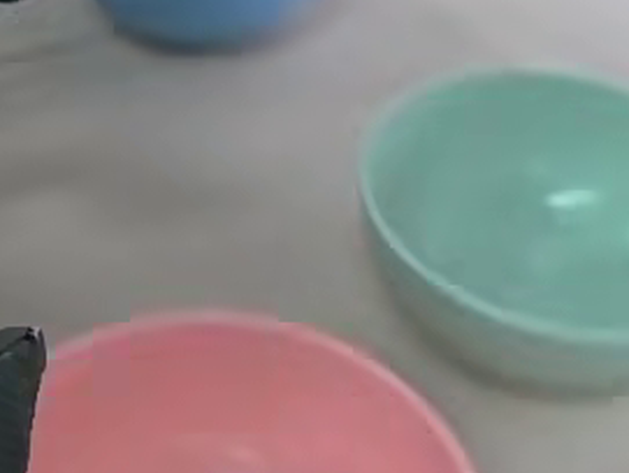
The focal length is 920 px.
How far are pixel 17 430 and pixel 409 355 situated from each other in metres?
0.23

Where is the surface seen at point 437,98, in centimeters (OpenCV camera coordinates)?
(4.6, -5.1, 34.7)

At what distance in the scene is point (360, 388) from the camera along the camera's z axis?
246 millimetres

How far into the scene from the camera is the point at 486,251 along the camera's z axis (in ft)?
1.13

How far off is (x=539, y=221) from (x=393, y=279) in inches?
3.22

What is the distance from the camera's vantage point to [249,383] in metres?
0.25

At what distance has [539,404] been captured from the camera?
0.970 ft

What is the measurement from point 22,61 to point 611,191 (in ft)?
0.85

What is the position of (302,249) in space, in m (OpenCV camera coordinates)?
(-0.004, 0.005, 0.341)

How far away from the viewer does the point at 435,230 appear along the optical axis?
0.35 meters

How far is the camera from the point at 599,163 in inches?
14.45

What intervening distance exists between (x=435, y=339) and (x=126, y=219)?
0.403 feet

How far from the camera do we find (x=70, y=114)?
0.39 metres

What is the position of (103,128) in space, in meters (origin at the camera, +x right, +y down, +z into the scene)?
(-0.088, -0.045, 0.380)

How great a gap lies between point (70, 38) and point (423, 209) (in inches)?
7.64

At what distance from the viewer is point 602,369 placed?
0.943ft

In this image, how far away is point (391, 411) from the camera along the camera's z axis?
242mm
